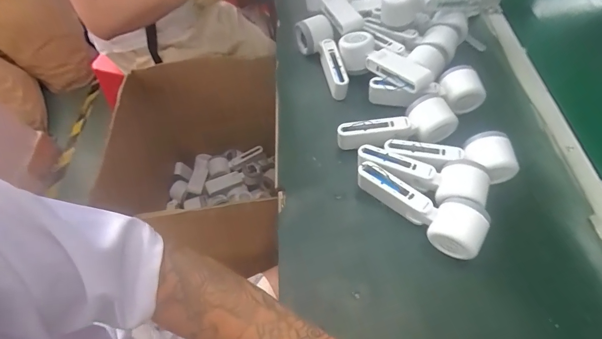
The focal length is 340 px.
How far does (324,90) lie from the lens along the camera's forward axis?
0.56 meters

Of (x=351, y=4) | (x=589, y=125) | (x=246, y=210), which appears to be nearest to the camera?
(x=246, y=210)

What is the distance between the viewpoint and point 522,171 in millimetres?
467

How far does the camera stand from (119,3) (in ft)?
2.00

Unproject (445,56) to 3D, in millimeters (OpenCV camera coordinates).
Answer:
(235, -185, 553)

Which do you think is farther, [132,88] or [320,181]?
[132,88]

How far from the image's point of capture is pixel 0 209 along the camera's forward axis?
24.8cm

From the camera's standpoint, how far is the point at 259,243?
62.9 centimetres

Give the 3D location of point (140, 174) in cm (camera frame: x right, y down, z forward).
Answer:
(-53.3, 1.7, 112.9)

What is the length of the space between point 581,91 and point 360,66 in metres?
1.71

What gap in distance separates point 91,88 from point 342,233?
1.77m

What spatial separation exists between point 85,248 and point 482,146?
1.505 ft

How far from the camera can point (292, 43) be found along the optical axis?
23.37 inches

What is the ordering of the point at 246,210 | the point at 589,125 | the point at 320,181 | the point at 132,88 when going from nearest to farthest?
the point at 320,181 < the point at 246,210 < the point at 132,88 < the point at 589,125

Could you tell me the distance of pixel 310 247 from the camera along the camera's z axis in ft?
1.45

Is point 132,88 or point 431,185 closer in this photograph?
point 431,185

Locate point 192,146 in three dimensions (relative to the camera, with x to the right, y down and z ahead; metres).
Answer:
(-0.343, -0.073, 1.076)

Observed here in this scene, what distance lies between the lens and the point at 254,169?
100.3cm

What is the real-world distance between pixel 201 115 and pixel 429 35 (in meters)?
0.64

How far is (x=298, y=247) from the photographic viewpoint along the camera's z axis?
43.9cm

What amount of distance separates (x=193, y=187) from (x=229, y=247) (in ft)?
1.23

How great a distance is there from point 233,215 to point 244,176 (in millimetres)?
399

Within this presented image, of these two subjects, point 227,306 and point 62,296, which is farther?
point 227,306
